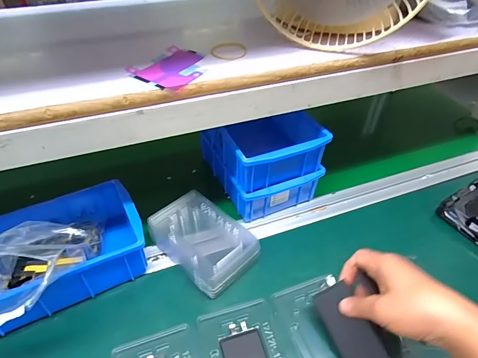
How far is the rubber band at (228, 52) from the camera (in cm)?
38.6
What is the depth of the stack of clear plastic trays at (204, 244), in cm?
44.6
